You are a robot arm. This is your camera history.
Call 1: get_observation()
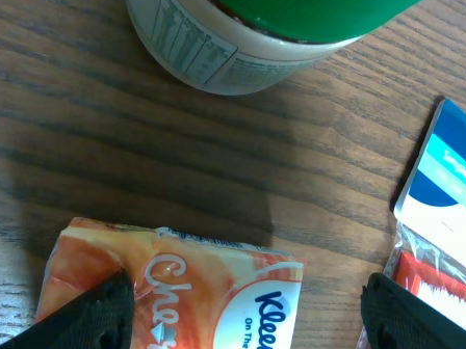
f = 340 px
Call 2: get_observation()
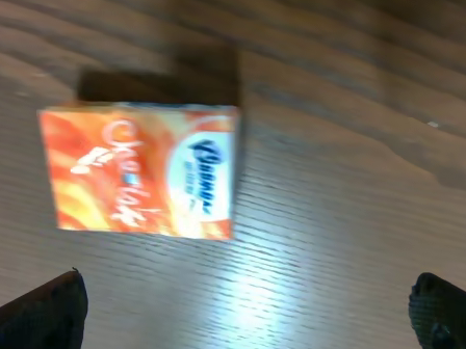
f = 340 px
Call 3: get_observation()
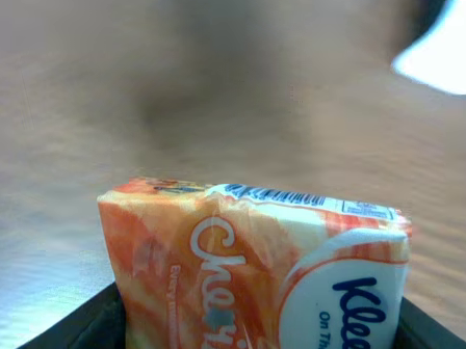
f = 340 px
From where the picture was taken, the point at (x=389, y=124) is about 31.4 centimetres away.
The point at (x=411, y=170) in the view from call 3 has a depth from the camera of 31.5 centimetres.
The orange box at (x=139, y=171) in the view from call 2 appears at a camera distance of 13.1 centimetres.
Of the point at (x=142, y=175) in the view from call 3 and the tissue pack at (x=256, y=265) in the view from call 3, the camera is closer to the tissue pack at (x=256, y=265) in the view from call 3.
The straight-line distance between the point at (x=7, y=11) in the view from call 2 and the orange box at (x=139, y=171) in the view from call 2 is 9.0 centimetres.
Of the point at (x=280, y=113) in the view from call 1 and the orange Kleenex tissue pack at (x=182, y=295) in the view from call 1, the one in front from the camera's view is the orange Kleenex tissue pack at (x=182, y=295) in the view from call 1.
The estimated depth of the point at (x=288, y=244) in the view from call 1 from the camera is 13.7 centimetres.
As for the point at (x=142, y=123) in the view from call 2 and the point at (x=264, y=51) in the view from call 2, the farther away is the point at (x=264, y=51) in the view from call 2.
